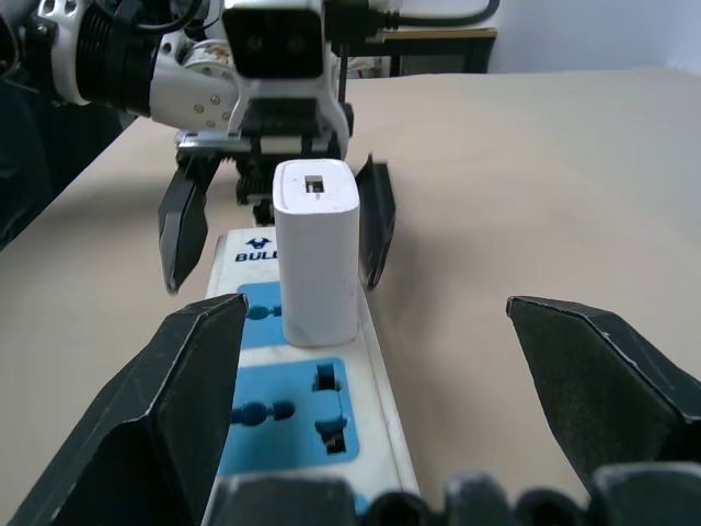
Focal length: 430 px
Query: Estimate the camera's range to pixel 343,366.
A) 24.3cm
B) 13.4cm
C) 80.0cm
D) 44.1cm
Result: B
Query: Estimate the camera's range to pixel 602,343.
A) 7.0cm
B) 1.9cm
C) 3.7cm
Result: A
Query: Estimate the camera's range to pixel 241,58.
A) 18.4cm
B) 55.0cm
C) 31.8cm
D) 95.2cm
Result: A
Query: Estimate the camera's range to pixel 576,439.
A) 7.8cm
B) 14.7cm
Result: A
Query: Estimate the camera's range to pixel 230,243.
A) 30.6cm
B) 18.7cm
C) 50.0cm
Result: B
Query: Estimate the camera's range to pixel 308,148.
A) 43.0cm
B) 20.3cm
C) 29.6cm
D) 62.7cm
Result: B
